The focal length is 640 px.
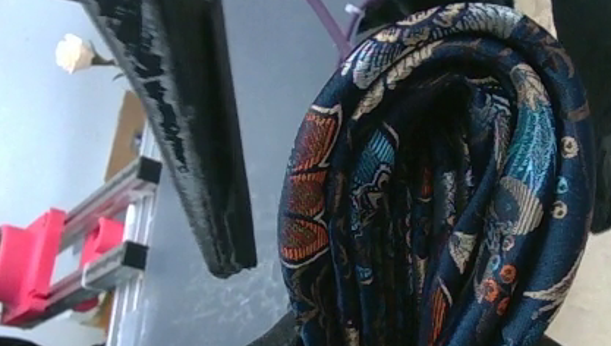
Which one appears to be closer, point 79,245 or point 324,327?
point 324,327

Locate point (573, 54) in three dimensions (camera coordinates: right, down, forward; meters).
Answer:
(0.056, -0.025, 0.128)

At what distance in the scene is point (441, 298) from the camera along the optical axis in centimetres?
9.9

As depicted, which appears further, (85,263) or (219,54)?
(85,263)

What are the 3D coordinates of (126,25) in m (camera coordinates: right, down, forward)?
(-0.026, -0.022, 0.104)

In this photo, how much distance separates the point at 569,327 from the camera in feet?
0.967

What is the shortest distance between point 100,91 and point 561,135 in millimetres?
2665

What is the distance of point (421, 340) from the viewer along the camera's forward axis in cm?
10.1

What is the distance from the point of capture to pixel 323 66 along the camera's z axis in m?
0.577

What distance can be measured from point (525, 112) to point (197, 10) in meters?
0.059

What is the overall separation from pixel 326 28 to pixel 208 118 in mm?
490

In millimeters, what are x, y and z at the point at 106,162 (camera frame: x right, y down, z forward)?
(-746, -35, 2599)

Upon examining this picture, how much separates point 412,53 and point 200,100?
39 mm

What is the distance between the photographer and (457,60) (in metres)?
0.093

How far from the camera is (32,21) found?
99.60 inches

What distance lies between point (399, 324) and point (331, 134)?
0.035 meters

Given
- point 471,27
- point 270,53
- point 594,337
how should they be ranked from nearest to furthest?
point 471,27 < point 594,337 < point 270,53

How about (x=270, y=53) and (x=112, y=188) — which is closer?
(x=270, y=53)

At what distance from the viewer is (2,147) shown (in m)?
2.440

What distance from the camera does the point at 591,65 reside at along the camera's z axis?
12.0 centimetres

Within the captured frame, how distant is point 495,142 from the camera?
0.094 meters

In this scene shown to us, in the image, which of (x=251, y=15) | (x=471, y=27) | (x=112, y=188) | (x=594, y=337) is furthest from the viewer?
(x=112, y=188)
